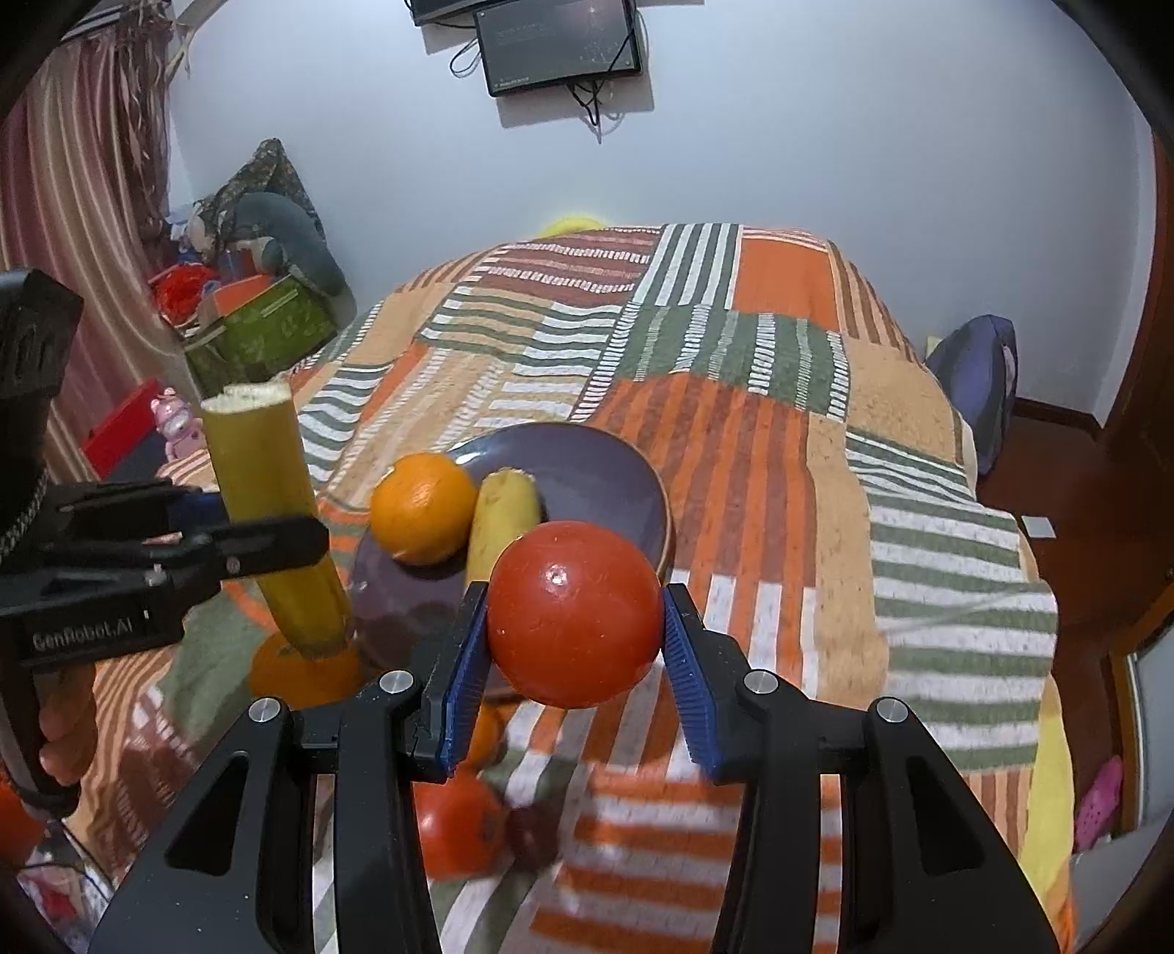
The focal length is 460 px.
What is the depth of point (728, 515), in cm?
24.5
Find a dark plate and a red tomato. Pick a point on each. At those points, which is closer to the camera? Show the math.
Dark plate: pixel (593, 475), depth ≈ 27.3 cm
Red tomato: pixel (577, 610), depth ≈ 9.4 cm
Compare the depths: 9.4 < 27.3
Closer: red tomato
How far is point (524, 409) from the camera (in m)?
0.365
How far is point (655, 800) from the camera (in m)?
0.144
